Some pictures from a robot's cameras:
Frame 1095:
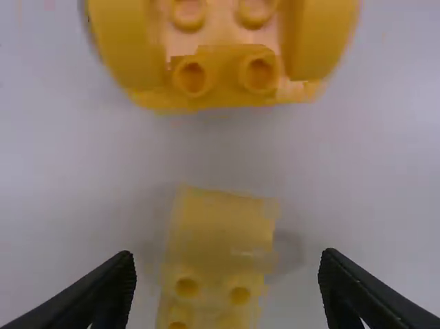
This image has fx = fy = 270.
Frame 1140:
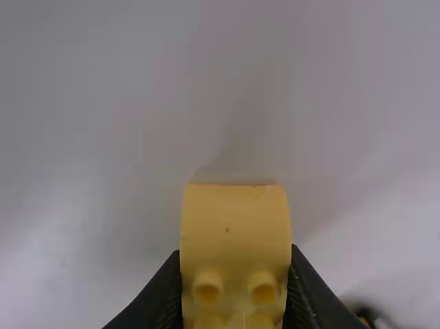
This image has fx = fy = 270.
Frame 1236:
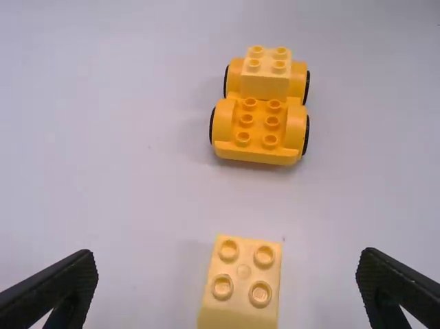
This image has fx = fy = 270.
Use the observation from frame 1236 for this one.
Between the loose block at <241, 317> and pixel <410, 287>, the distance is 2.5 inches.
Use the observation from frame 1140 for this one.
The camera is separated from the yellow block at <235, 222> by 3.1 inches.
